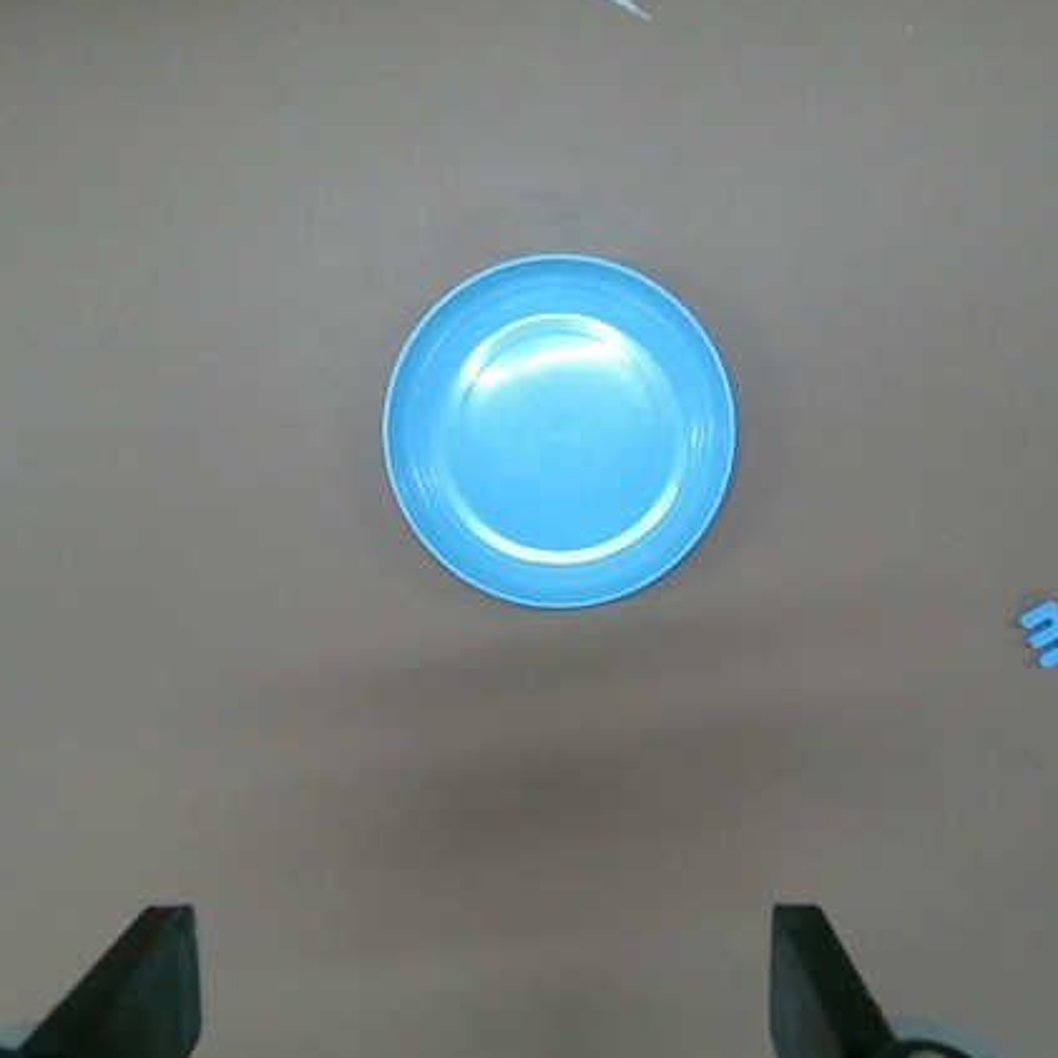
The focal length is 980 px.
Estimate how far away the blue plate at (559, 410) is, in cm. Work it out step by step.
Physical size: about 19.7 cm
Opposite edges: (560, 255), (560, 606)
Size in pixels = 606 - 255 = 351 px
Distance from the camera = focal length * physical size / size in pixels = 980 * 19.7 / 351 = 55.0 cm
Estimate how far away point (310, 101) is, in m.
0.547
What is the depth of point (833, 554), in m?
0.577
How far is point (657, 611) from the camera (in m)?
0.584
